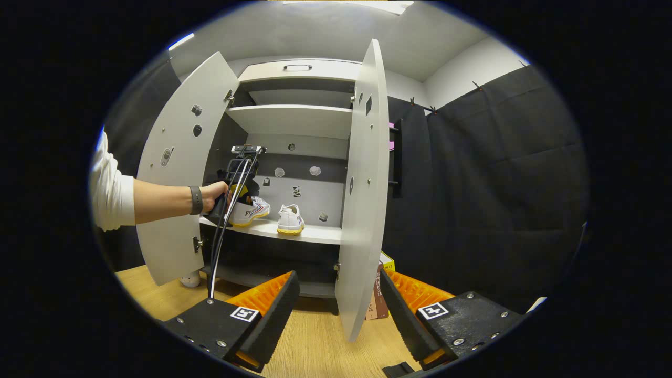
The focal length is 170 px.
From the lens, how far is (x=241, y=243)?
0.631 meters

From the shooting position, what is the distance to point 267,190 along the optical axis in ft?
2.362

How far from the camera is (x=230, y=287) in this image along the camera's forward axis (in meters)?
0.448

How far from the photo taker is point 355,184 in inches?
12.89

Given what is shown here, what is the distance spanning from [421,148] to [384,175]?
3.096 ft

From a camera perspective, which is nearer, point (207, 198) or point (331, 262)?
point (207, 198)

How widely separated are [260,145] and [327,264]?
68.7 centimetres

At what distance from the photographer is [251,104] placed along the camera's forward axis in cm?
61.4

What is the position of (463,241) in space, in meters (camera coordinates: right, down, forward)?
(0.652, 0.285, 0.645)

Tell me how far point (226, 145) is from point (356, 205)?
578 millimetres

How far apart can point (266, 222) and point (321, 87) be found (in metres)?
0.627

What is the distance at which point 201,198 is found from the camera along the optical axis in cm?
24.3

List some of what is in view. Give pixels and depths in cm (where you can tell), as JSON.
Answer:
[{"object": "wooden floor", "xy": [310, 346]}, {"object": "shoe cabinet", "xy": [294, 117], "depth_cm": 54.4}]

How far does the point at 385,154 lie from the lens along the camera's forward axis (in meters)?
0.200

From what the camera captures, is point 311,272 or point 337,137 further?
point 337,137

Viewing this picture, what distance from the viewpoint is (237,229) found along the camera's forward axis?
0.420 meters

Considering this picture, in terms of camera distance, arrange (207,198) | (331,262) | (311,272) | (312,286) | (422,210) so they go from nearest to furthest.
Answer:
(207,198) → (312,286) → (311,272) → (331,262) → (422,210)

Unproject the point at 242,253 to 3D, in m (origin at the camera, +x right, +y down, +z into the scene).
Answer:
(-0.399, 0.291, 0.589)
